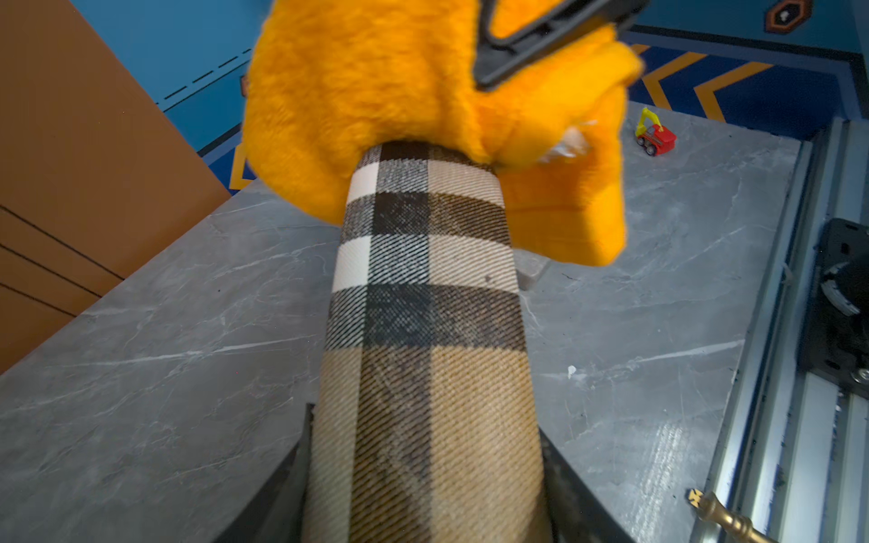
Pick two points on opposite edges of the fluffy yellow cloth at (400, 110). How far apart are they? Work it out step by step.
Physical size ≈ 14.5 cm
Edge pixels: (249, 86), (620, 147)
Size in pixels = √((620 − 249)² + (147 − 86)²) = 376 px
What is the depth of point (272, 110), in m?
0.122
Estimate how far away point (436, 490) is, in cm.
6.5
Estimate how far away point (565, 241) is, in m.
0.145
